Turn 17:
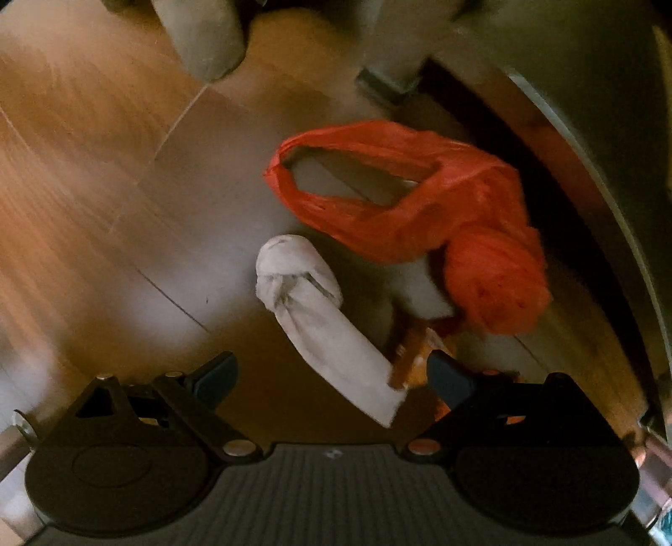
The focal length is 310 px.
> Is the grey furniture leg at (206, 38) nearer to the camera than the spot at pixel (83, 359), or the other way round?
grey furniture leg at (206, 38)
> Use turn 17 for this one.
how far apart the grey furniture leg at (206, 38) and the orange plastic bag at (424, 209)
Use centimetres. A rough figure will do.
18
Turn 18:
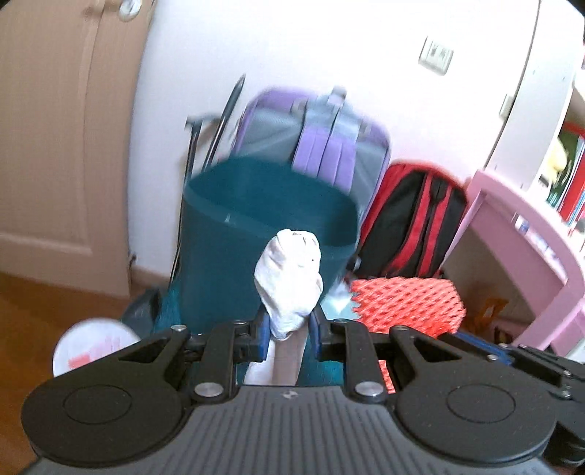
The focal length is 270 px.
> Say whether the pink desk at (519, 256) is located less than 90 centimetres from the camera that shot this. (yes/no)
Yes
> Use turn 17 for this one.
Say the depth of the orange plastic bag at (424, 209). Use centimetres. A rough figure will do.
18
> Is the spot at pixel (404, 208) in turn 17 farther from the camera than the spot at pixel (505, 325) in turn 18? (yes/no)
No
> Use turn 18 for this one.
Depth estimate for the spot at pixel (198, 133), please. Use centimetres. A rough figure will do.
58
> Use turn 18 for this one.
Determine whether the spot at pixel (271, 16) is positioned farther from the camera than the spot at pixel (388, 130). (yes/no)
No
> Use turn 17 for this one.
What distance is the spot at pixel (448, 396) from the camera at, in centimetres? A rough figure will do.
11
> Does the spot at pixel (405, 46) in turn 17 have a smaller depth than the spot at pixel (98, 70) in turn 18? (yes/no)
Yes
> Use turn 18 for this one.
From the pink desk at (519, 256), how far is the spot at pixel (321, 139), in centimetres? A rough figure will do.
52
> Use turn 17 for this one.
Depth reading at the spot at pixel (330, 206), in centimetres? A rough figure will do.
19
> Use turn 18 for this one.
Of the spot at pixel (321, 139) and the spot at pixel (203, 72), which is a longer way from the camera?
spot at pixel (203, 72)
